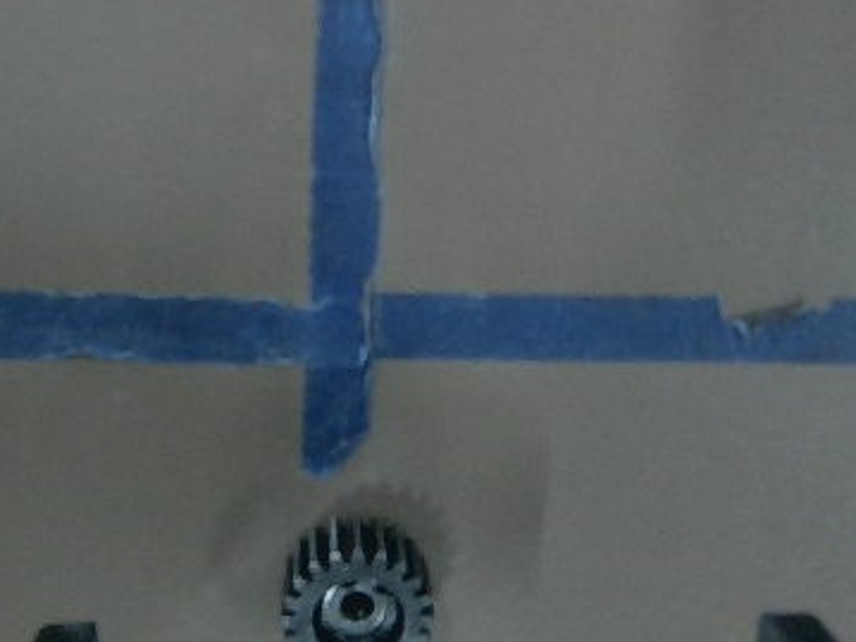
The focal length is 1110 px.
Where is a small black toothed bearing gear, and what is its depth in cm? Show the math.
Position in the image: (358, 602)
Edges: (282, 600), (432, 600)
Size in the image = 432 − 282 = 150 px
True size ≈ 2.2 cm
Distance = focal length × true size / size in the image = 1110 × 2.2 / 150 = 16.3 cm
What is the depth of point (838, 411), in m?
0.164
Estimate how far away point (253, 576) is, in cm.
16.6
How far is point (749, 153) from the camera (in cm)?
15.5
